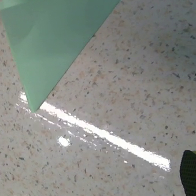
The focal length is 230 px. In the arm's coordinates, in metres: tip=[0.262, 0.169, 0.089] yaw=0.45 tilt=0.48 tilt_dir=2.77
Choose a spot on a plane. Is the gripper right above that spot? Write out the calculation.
Plane: at (57, 13)
Going straight down, the gripper lands at: (125, 112)
Error right in the image ≈ -0.054 m
Error up in the image ≈ 0.076 m
Image right, in the arm's axes = (cos(yaw), sin(yaw)) = (cos(0.45), sin(0.45)) = (0.900, 0.435)
Image up, in the arm's axes = (-sin(yaw), cos(yaw)) = (-0.435, 0.900)
Move = error right * image right + error up * image up = -0.054 * (0.900, 0.435) + 0.076 * (-0.435, 0.900) = (-0.082, 0.045) m
Goal = tip + move = (0.262, 0.169) + (-0.082, 0.045) = (0.180, 0.214) m
Distance to move = sqrt((-0.082)^2 + 0.045^2) = 0.094 m
Lined up (within 0.02 m)? 0.094 >= 0.02, so no
